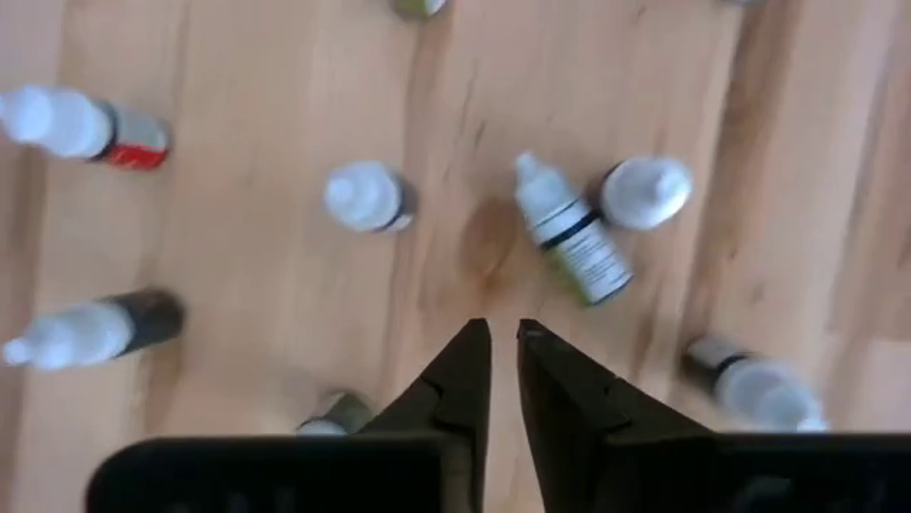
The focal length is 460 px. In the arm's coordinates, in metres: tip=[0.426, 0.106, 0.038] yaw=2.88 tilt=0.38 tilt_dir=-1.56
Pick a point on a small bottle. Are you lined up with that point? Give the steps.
Small bottle: at (80, 127)
Where the gripper would land: (508, 315)
Gap right in the picture: about -0.116 m
Gap up in the picture: about 0.054 m
Picture right, in the arm's axes = (cos(yaw), sin(yaw)) = (cos(2.88), sin(2.88)) = (-0.966, 0.259)
Picture up, in the arm's axes = (-sin(yaw), cos(yaw)) = (-0.259, -0.966)
Move = gap right * picture right + gap up * picture up = -0.116 * (-0.966, 0.259) + 0.054 * (-0.259, -0.966) = (0.098, -0.082) m
Goal = tip + move = (0.426, 0.106) + (0.098, -0.082) = (0.524, 0.024) m
Length of the move = sqrt(0.098^2 + (-0.082)^2) = 0.128 m
Lined up (within 0.02 m)? 0.128 >= 0.02, so no
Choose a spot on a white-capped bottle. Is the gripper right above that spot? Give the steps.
White-capped bottle: at (646, 187)
Where the gripper would land: (508, 315)
Gap right in the picture: about 0.032 m
Gap up in the picture: about 0.035 m
Picture right, in the arm's axes = (cos(yaw), sin(yaw)) = (cos(2.88), sin(2.88)) = (-0.966, 0.259)
Picture up, in the arm's axes = (-sin(yaw), cos(yaw)) = (-0.259, -0.966)
Move = gap right * picture right + gap up * picture up = 0.032 * (-0.966, 0.259) + 0.035 * (-0.259, -0.966) = (-0.040, -0.026) m
Goal = tip + move = (0.426, 0.106) + (-0.040, -0.026) = (0.386, 0.080) m
Length of the move = sqrt((-0.040)^2 + (-0.026)^2) = 0.048 m
Lined up (within 0.02 m)? 0.048 >= 0.02, so no
